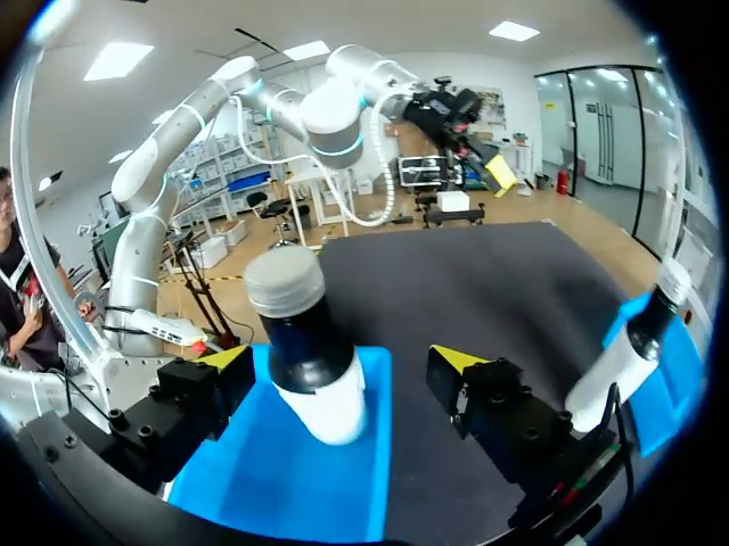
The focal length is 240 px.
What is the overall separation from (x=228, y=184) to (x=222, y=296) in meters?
2.892

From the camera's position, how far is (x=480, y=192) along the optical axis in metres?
3.244

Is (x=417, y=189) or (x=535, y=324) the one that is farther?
(x=417, y=189)

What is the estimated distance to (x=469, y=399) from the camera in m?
0.064

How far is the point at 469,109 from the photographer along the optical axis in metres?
0.261

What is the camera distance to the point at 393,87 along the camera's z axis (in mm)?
282

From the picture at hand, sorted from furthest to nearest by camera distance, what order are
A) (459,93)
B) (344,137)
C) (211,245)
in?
(211,245) → (344,137) → (459,93)

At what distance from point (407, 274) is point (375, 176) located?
3888mm

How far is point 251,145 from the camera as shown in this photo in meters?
3.557

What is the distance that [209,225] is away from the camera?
3.111 meters

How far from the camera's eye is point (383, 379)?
19.5 centimetres

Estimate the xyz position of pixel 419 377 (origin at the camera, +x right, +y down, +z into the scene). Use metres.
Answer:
(0.081, 0.132, 0.257)

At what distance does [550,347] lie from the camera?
23.5 cm

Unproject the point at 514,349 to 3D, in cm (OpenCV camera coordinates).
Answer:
(21.8, 11.2, 25.5)

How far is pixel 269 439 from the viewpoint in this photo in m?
0.201

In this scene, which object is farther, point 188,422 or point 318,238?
point 318,238

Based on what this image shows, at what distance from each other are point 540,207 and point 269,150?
4.302 m

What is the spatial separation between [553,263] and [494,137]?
4407 mm

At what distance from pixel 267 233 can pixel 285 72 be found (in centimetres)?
296.3

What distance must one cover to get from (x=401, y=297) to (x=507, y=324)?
18.0 cm

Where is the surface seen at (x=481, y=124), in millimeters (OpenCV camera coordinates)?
(2324, -2548, 3306)

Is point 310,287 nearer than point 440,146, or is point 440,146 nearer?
point 310,287

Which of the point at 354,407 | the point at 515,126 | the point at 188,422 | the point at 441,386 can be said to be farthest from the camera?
the point at 515,126
